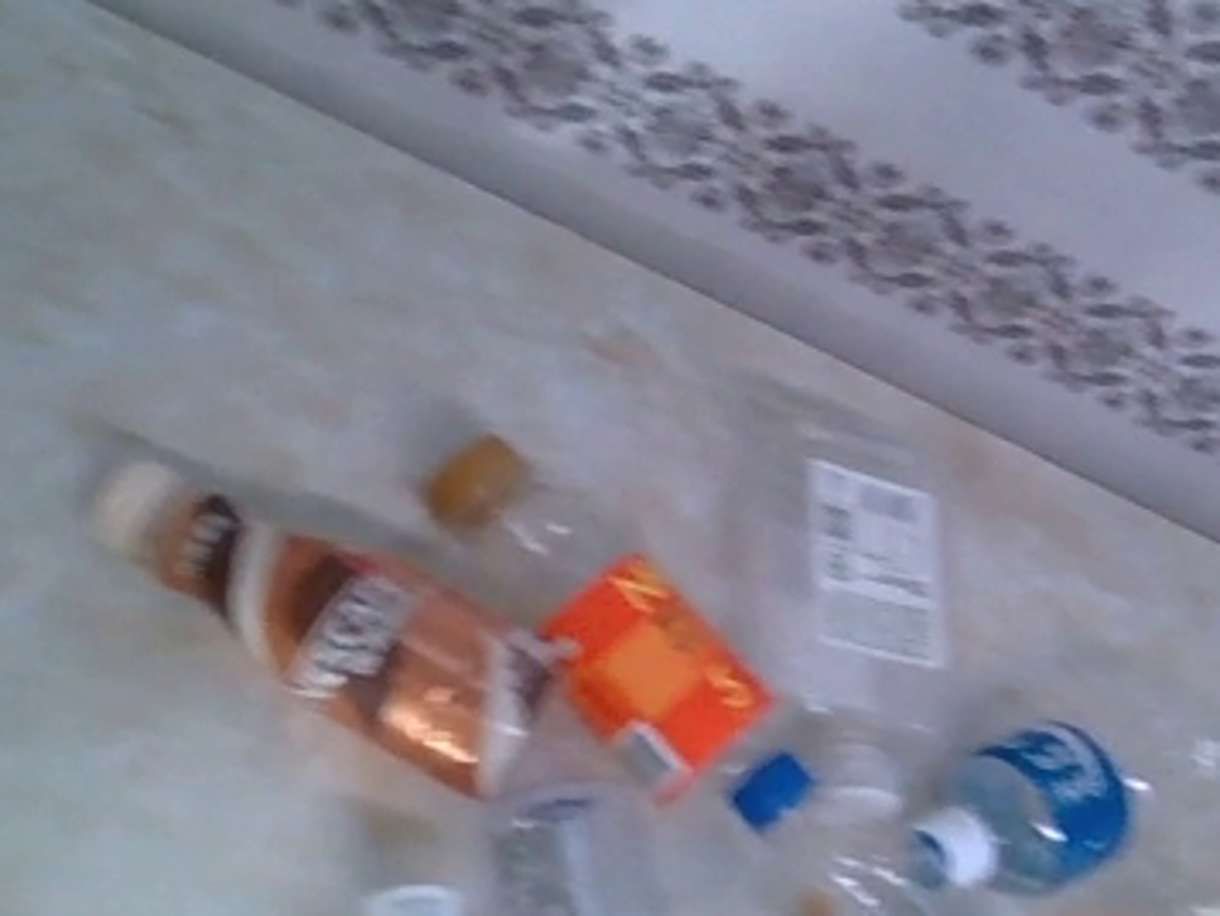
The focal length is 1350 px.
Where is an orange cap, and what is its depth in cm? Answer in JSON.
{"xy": [486, 476], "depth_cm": 49.9}
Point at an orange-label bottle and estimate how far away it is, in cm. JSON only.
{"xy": [661, 688], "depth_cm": 47.5}
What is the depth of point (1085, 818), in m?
0.532
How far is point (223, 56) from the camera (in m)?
0.587
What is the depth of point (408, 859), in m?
0.464
